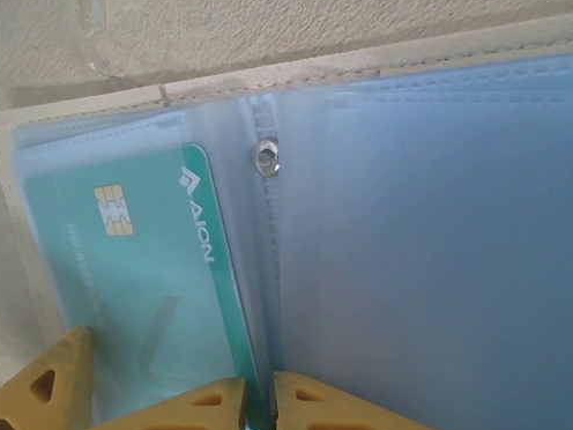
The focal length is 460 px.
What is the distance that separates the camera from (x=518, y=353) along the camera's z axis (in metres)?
0.071

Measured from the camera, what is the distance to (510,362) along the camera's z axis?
7.2 cm

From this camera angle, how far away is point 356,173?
0.075 metres

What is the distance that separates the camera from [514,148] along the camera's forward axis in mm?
64

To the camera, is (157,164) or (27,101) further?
(27,101)

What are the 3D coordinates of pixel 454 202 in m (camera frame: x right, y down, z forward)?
(0.025, -0.002, 0.069)

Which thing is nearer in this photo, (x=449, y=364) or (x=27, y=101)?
(x=449, y=364)

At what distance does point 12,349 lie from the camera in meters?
0.156

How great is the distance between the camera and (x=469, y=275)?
71mm

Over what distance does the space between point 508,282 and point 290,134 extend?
0.137 ft

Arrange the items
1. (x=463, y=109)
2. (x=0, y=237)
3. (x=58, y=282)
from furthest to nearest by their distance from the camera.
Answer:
(x=0, y=237) → (x=58, y=282) → (x=463, y=109)

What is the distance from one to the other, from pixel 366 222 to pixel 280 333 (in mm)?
31

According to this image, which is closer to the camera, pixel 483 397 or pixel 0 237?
pixel 483 397

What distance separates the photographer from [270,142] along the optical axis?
0.269ft

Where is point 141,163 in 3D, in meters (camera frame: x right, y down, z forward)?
(-0.029, -0.010, 0.090)

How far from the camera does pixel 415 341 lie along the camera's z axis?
79mm

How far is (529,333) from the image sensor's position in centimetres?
7.0

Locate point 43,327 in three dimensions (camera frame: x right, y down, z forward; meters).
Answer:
(-0.079, 0.037, 0.142)

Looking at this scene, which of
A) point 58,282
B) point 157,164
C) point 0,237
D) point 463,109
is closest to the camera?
point 463,109

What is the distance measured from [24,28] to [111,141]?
4.6 cm

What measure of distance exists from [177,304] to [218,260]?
17 millimetres

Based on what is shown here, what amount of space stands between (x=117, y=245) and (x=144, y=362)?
0.096ft

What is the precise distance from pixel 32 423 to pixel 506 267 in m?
0.091
